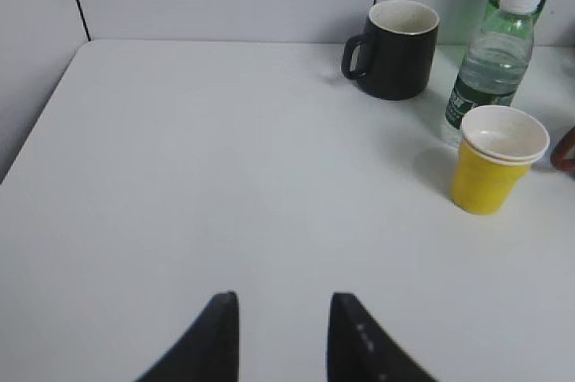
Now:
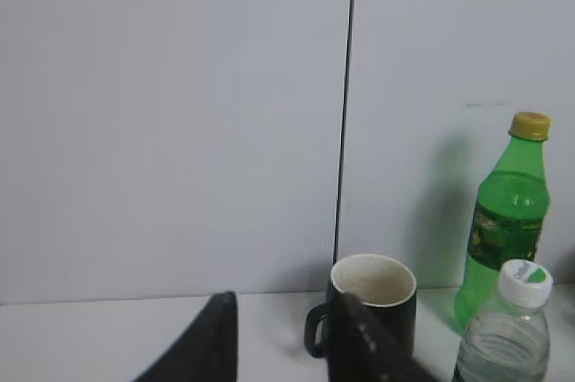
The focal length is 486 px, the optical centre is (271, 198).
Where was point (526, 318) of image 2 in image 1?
[518, 24]
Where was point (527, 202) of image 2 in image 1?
out of view
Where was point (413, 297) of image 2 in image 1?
[435, 30]
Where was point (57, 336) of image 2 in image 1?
[145, 62]
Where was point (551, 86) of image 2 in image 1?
out of view
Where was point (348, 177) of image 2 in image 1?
out of view
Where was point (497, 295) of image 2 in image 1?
[499, 7]
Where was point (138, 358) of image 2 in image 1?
[209, 79]
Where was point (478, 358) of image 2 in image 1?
[476, 60]
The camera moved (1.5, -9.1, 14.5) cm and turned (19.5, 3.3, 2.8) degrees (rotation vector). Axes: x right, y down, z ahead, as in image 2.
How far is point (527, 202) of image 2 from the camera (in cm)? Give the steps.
Same point in image 1: out of view, so can't triangulate
Depth by eye ≈ 45.5 cm
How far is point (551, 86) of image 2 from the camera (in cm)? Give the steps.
Same point in image 1: out of view, so can't triangulate
Depth by eye ≈ 49.3 cm
